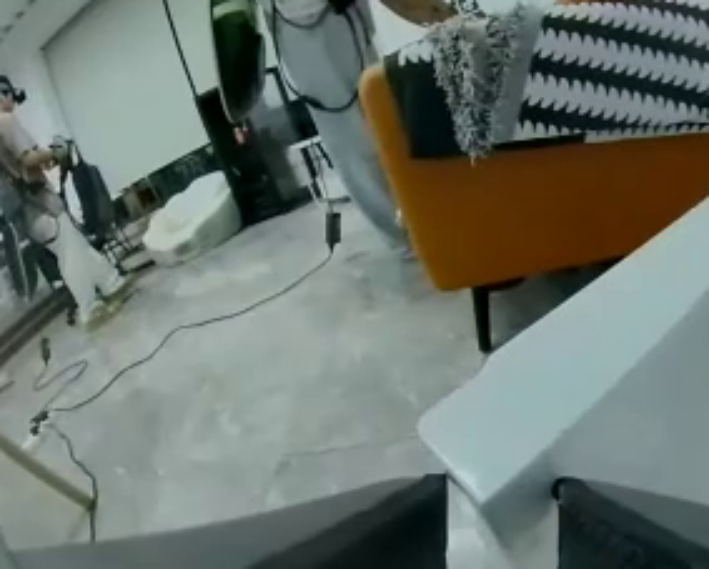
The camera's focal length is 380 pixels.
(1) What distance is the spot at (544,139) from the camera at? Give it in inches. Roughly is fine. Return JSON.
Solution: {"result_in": 18}
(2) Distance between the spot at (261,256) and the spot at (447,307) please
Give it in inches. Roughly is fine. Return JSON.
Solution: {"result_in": 57}
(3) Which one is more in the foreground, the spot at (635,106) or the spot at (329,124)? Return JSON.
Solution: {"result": "spot at (635,106)"}
